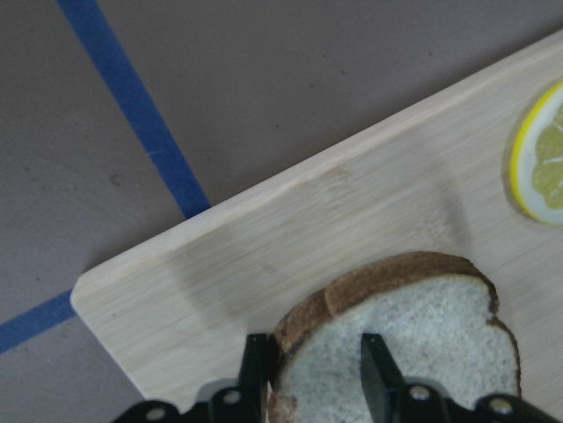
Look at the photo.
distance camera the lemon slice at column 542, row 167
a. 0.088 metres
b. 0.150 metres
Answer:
b
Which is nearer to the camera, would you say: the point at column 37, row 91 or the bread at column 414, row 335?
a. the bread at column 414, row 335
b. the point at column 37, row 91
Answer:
b
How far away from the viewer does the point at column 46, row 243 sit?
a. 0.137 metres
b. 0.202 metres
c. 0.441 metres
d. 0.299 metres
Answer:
a
